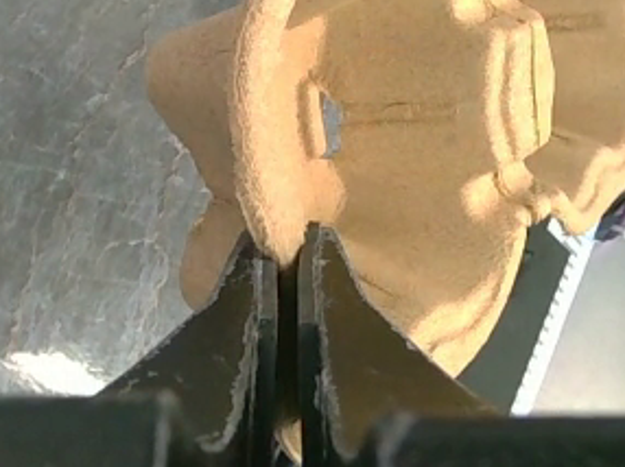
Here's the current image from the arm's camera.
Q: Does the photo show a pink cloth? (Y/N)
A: N
